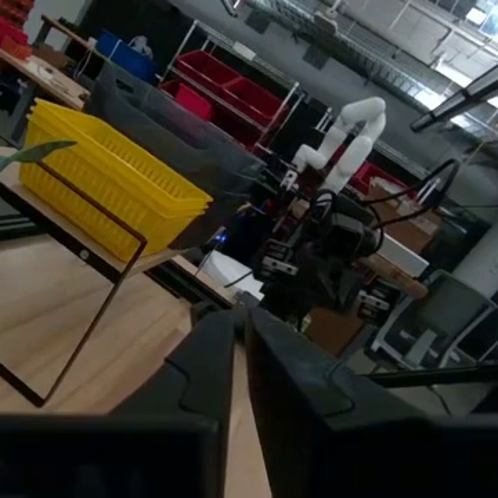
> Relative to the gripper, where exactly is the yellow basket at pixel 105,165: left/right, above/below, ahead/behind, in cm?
8.7 cm left, 0.1 cm up and 25.8 cm forward.
